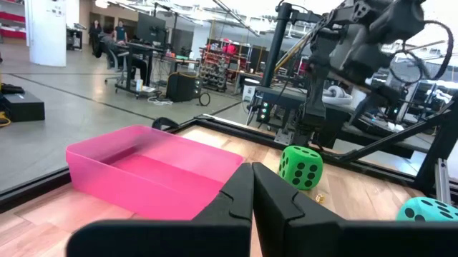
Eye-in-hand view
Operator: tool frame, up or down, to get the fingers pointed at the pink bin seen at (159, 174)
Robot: Go down.
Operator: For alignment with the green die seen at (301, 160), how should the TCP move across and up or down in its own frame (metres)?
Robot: It's 0.140 metres right and 0.175 metres down.
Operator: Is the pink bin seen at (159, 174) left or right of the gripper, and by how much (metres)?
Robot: 0.153 metres left or so.
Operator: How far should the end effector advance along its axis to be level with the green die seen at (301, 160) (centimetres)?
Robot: Around 34.9 centimetres to go.
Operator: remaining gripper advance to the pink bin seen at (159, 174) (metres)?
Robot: Roughly 0.306 metres.
